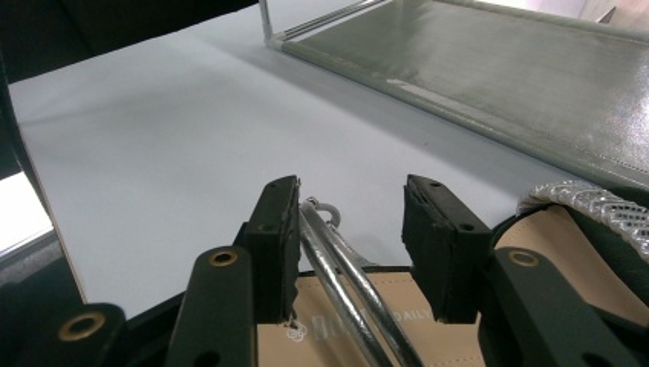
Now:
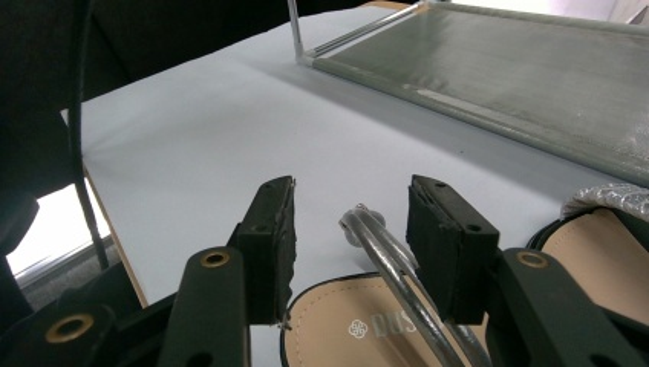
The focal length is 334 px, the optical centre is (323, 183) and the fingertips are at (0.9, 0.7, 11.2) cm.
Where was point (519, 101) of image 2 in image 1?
[486, 94]
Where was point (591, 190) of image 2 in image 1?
[546, 187]
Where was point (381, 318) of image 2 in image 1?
[321, 320]
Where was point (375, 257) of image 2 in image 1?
[313, 255]
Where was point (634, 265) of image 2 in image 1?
[581, 262]
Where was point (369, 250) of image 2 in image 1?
[307, 247]
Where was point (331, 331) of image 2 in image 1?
[268, 333]
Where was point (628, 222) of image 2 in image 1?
[578, 219]
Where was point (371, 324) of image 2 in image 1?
[311, 327]
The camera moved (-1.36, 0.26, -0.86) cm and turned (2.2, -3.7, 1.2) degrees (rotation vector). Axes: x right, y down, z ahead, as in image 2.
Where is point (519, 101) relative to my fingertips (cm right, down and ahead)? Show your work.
Match in image 1: (486, 94)
Lens distortion: small
With the camera's turn undone = (486, 94) rotated by (-2.2, 3.7, -1.2) degrees = (510, 101)
Parallax in x = 510 - 519 = -9 px, too small to triangulate
Estimated depth ~ 30.4 cm
Right of the camera ~ 18.0 cm
Down from the camera ~ -7.5 cm
Offset = (right, down, depth) - fingertips = (18.0, -7.5, 30.4) - (0.9, 0.7, 11.2) = (17.1, -8.2, 19.2) cm
Would closing now pinch that exact spot? no
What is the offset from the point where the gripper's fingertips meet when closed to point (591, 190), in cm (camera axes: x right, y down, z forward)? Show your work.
Match in image 1: (546, 187)
Lens distortion: small, but the point shifts too little to triangulate reliably
Estimated depth ~ 17.9 cm
Right of the camera = (x - centre x) * depth / focal length = (591 - 323) * 17.9 / 334 = 14.4 cm
Down from the camera = (y - centre y) * depth / focal length = (190 - 183) * 17.9 / 334 = 0.4 cm
Offset = (right, down, depth) - fingertips = (14.4, 0.4, 17.9) - (0.9, 0.7, 11.2) = (13.5, -0.3, 6.7) cm
Would closing now pinch that exact spot? no
